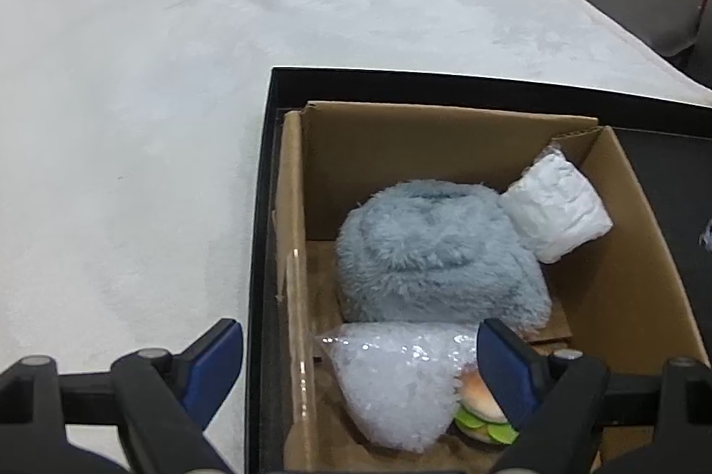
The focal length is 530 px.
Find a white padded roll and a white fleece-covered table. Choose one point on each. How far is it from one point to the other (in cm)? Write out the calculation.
White padded roll: pixel (557, 208), depth ≈ 22.5 cm
White fleece-covered table: pixel (139, 126), depth ≈ 35.7 cm
Offset in the image plane ≈ 25.3 cm
Depth offset = 35.7 - 22.5 = 13.2 cm
Distance = √(offset in the image plane² + depth offset²) = √(25.3² + 13.2²) = 28.5 cm
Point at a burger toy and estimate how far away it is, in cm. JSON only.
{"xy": [482, 415], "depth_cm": 20.8}
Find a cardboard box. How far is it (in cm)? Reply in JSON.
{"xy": [646, 219], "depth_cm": 21.1}
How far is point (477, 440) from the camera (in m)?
0.213
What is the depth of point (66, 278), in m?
0.273
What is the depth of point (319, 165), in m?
0.247
